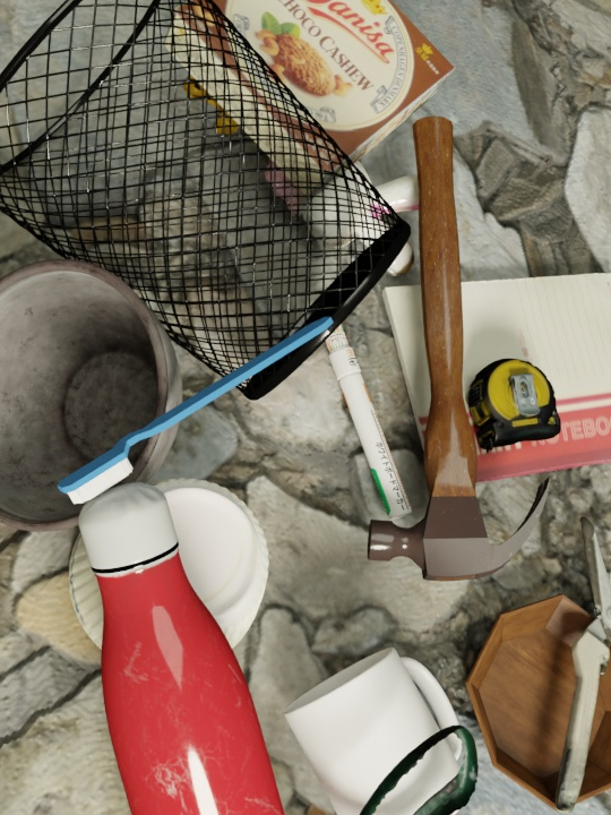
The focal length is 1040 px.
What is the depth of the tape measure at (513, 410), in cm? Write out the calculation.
Edge pixels: (468, 410), (554, 394)
Actual size parallel to the image plane ≈ 6.1 cm
Apparent size = √((554 − 468)² + (410 − 394)²) = 87 px
Depth = focal length × actual size ÷ apparent size = 1040 × 6.1 ÷ 87 = 72.9 cm
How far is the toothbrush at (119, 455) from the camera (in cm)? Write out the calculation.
Edge pixels: (68, 497), (330, 316)
Actual size parallel to the image plane ≈ 16.1 cm
Apparent size = √((330 − 68)² + (497 − 316)²) = 318 px
Depth = focal length × actual size ÷ apparent size = 1040 × 16.1 ÷ 318 = 52.7 cm
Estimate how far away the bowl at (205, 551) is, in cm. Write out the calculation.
Edge pixels: (68, 563), (269, 563)
Actual size parallel to the image plane ≈ 11.4 cm
Apparent size = 269 − 68 = 201 px
Depth = focal length × actual size ÷ apparent size = 1040 × 11.4 ÷ 201 = 59.0 cm
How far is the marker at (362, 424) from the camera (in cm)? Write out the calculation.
Edge pixels: (333, 332), (401, 518)
Actual size parallel to the image plane ≈ 13.2 cm
Apparent size = √((401 − 333)² + (518 − 332)²) = 198 px
Depth = focal length × actual size ÷ apparent size = 1040 × 13.2 ÷ 198 = 69.3 cm
